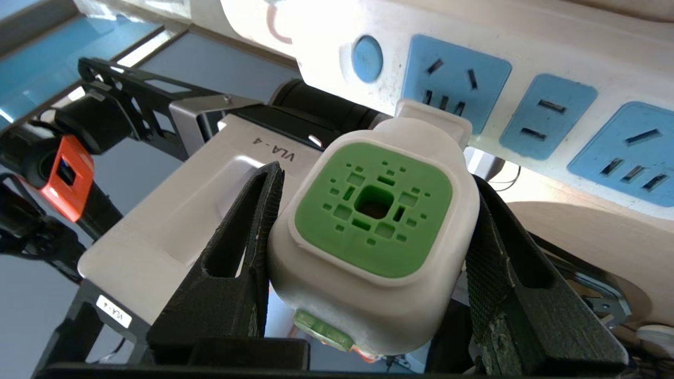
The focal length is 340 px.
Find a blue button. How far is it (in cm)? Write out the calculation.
Pixel: (368, 58)
Edge pixels: (367, 36), (367, 82)
Size in the image = 82 - 36 = 46 px
Actual size: about 2.0 cm
Distance from the camera = focal length * actual size / size in the image = 340 * 2.0 / 46 = 14.8 cm
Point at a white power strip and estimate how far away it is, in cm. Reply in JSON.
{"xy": [602, 49], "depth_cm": 10.3}
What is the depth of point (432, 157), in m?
0.10
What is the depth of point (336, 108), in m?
0.49
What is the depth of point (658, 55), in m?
0.10
